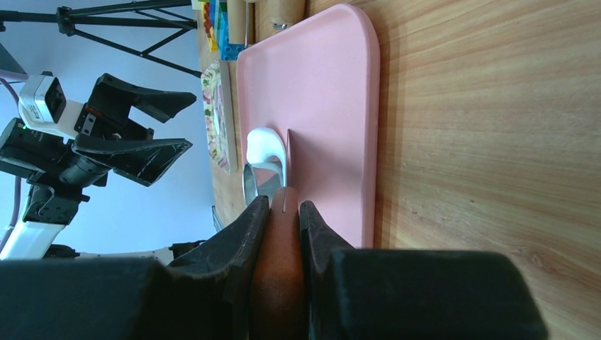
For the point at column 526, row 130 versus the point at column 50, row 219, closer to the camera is the point at column 526, row 130.
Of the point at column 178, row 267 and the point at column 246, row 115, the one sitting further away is the point at column 246, row 115.
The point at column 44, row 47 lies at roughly 82 centimetres from the camera.
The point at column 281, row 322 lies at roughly 8 centimetres from the camera.
